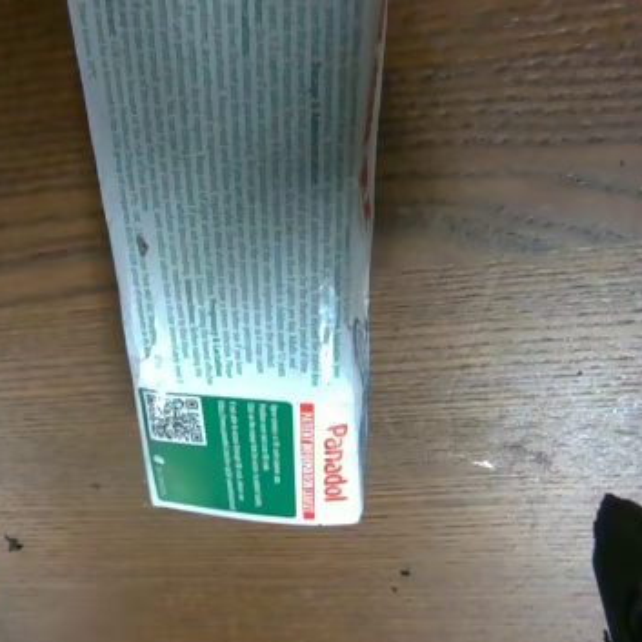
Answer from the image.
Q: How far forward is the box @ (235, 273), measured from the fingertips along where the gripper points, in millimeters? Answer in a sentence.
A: Counting only the direction the gripper points, the box @ (235, 273) is ahead of the jaw tips by 32 mm.
